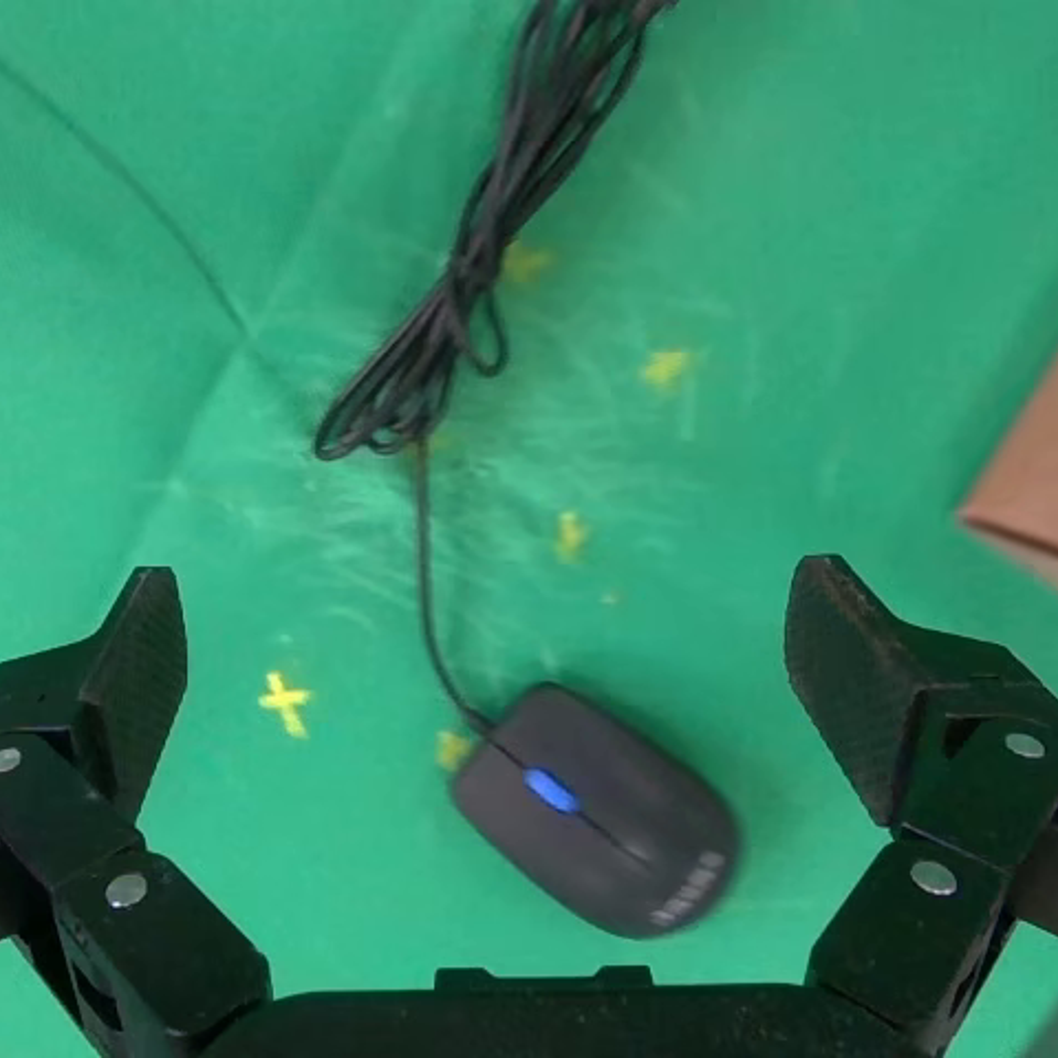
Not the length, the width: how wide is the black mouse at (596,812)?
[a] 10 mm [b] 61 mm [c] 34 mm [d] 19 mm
b
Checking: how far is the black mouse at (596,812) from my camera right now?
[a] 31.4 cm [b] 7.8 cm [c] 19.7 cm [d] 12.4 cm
a
